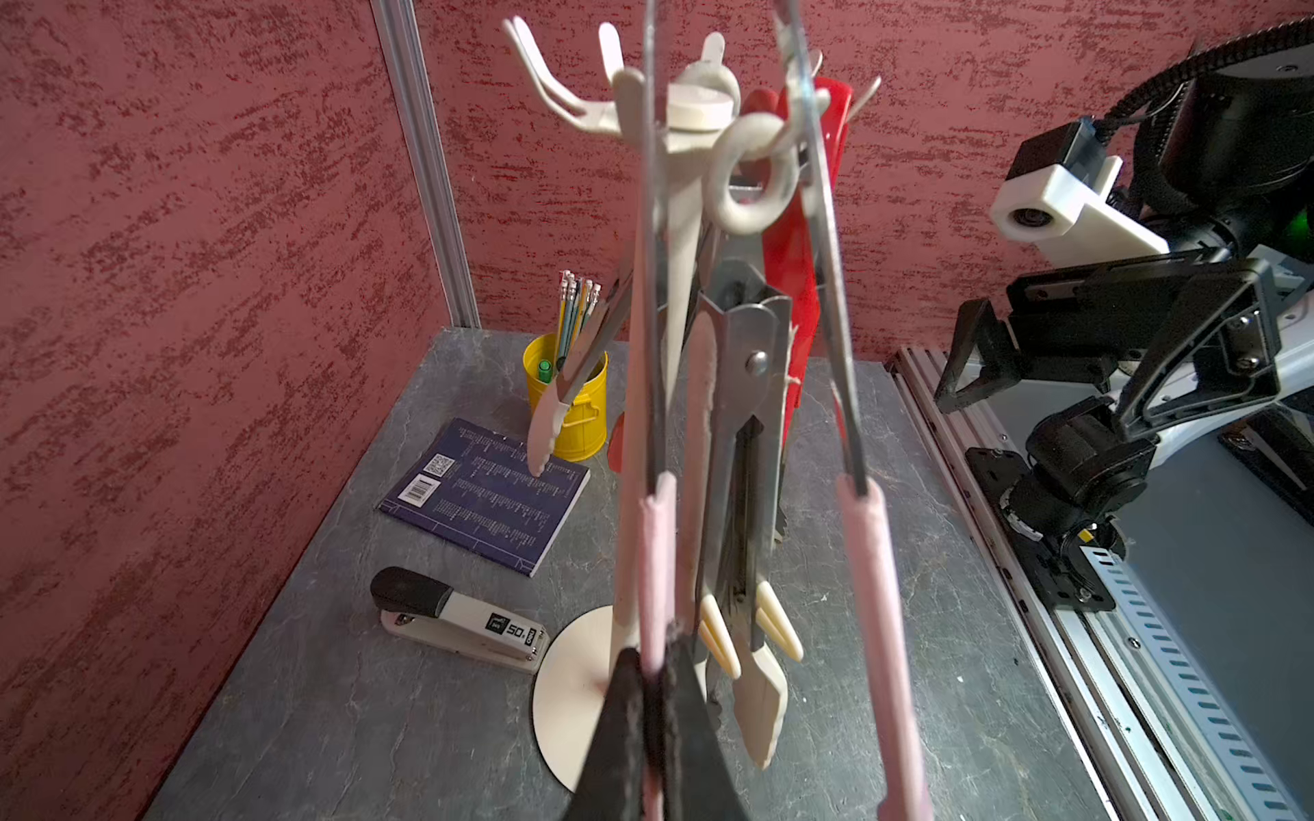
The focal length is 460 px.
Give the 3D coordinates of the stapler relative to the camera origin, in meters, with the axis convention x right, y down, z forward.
(-0.183, 0.157, 0.374)

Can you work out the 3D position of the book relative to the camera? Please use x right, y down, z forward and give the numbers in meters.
(-0.202, 0.089, 0.506)

